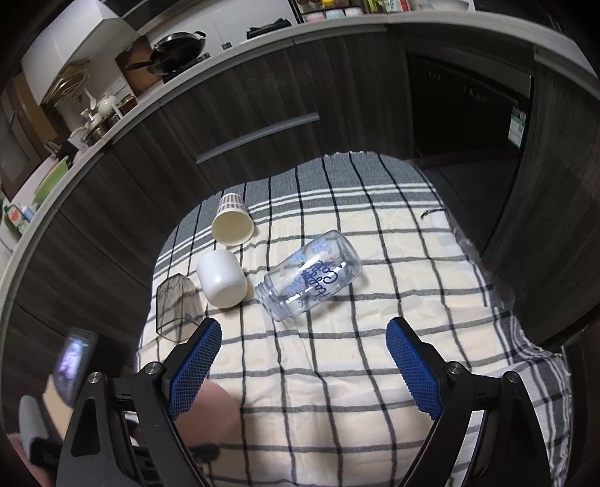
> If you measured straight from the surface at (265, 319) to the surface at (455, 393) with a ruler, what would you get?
269 mm.
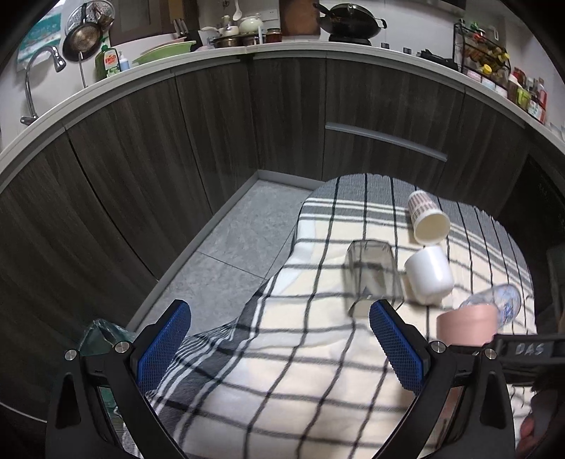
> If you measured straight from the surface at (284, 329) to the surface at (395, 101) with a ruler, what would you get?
908 mm.
